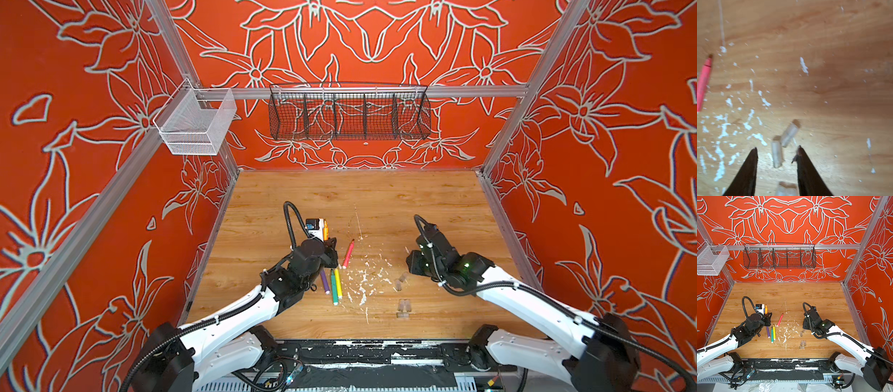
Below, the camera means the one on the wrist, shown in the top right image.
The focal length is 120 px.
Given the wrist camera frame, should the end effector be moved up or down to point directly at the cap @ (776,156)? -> Shift down.
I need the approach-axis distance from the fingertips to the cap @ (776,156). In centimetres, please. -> Looks like 6.7cm.
